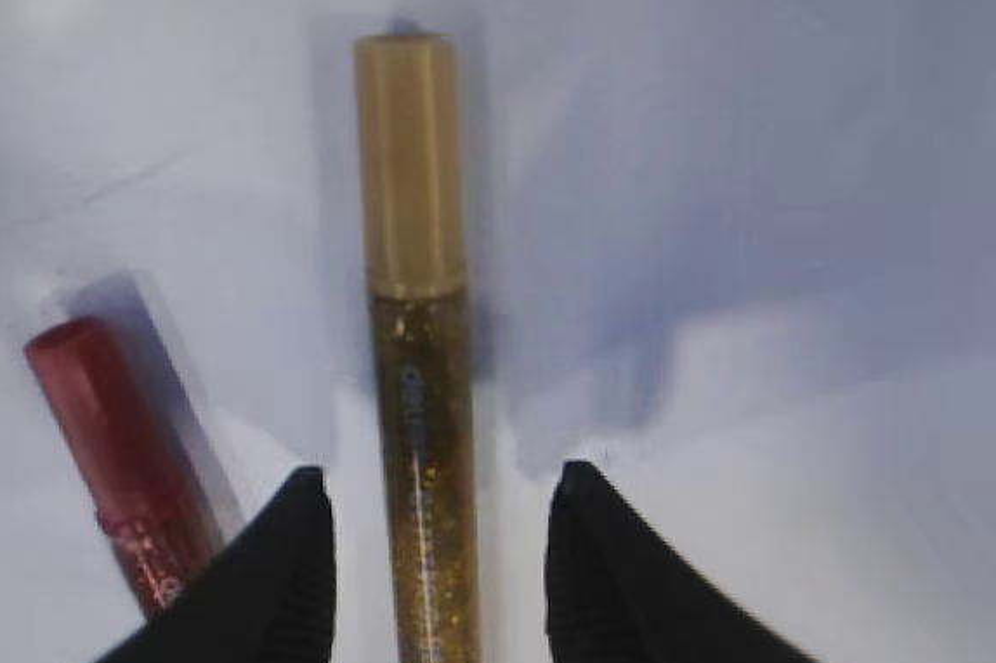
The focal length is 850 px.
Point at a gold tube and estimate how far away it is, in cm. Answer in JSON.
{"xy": [403, 72], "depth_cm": 10.1}
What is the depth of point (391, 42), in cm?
10.1
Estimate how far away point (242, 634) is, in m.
0.077
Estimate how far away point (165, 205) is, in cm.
12.2
